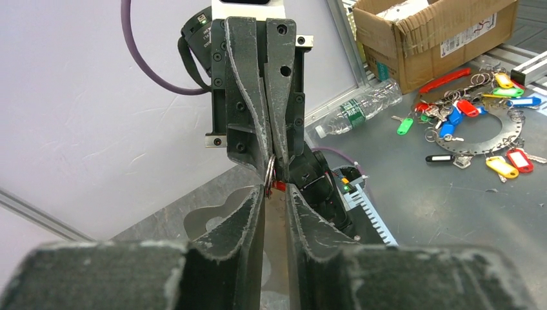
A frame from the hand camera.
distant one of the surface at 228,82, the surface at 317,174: the surface at 317,174
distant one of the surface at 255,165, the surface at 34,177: the surface at 34,177
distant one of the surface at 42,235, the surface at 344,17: the surface at 42,235
